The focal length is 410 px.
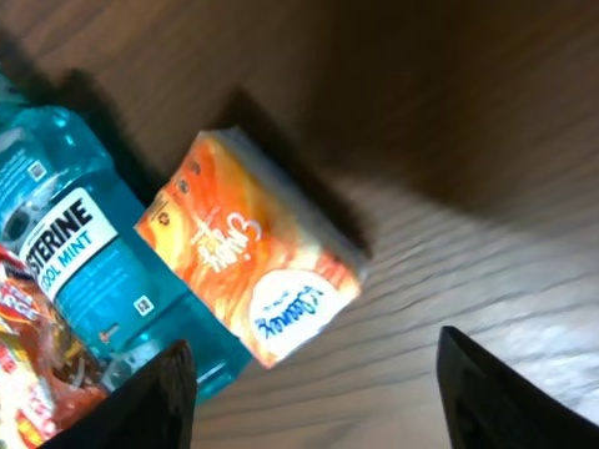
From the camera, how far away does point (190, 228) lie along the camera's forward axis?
138mm

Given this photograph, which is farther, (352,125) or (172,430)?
(352,125)

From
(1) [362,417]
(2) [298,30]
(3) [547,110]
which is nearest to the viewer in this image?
(3) [547,110]

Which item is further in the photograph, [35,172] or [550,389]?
[35,172]

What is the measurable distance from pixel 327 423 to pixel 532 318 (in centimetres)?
9.4

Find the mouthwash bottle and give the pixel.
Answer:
(74, 250)

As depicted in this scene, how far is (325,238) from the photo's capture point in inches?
5.12

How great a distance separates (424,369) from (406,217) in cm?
5.7

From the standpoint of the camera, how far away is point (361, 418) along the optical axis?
0.163m

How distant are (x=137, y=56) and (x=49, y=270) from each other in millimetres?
91

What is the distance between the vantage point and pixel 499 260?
0.125 meters

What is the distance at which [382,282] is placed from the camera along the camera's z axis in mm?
144

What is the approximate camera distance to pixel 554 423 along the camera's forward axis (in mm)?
58

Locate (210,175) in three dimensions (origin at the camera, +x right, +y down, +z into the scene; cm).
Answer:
(-2.8, -1.6, 13.0)

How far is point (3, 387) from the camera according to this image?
0.206m

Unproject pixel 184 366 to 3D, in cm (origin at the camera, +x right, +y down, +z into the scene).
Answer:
(-2.6, 3.3, 9.3)

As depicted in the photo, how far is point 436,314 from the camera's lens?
13.9 cm

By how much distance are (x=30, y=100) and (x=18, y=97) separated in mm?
23

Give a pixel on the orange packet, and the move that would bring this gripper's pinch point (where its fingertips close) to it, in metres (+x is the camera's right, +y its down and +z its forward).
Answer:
(255, 263), offset (-0.016, -0.022, 0.036)
